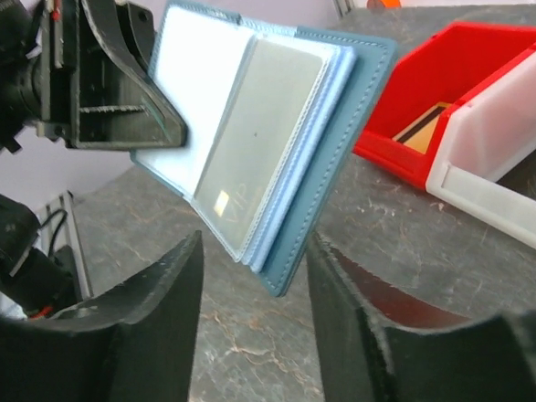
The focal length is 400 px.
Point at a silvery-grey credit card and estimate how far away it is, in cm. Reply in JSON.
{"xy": [276, 86], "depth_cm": 17.0}
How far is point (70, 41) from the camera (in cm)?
24.2
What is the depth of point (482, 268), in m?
0.30
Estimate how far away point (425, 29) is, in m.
0.63
